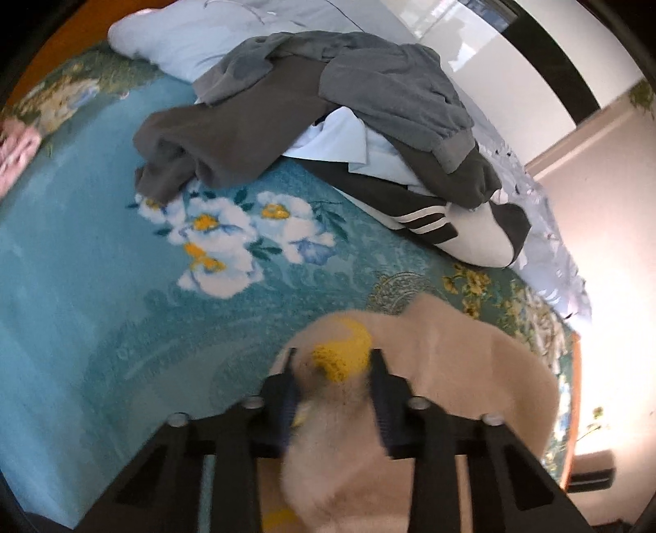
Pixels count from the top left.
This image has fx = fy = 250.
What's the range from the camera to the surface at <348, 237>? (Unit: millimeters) 284 millimetres.
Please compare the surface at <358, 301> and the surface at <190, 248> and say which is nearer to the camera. The surface at <190, 248>.
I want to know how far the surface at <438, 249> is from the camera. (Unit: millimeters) 346 millimetres.
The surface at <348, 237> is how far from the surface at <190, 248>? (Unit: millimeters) 171 millimetres.
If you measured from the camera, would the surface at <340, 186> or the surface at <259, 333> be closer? The surface at <259, 333>.
